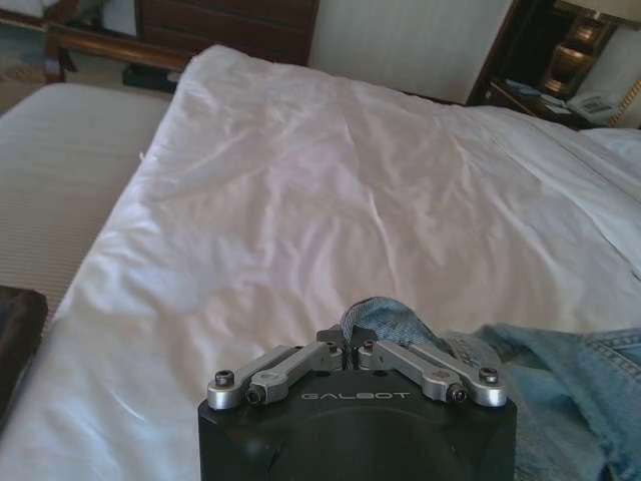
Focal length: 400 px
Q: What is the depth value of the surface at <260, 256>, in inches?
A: 24.1 inches
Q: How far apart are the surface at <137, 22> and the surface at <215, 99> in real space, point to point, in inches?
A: 82.1 inches
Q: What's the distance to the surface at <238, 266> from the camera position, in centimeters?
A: 58.8 centimeters
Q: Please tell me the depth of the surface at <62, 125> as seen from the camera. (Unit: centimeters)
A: 109.1 centimeters
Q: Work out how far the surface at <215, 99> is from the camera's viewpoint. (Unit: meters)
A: 1.023 meters
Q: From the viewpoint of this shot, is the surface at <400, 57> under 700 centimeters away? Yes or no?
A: yes
